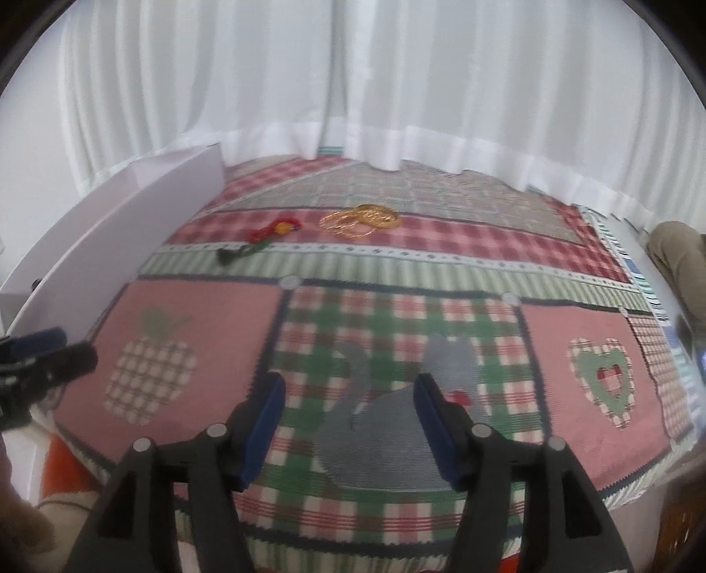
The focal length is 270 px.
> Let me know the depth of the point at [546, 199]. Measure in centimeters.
approx. 48.9 cm
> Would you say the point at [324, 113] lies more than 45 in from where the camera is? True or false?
false
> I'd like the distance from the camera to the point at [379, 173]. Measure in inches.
approx. 19.7 in
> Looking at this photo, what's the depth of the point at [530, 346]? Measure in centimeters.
approx. 22.5 cm
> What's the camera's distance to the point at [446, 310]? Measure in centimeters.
approx. 25.9 cm
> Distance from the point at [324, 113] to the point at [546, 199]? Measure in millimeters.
approx. 551 mm
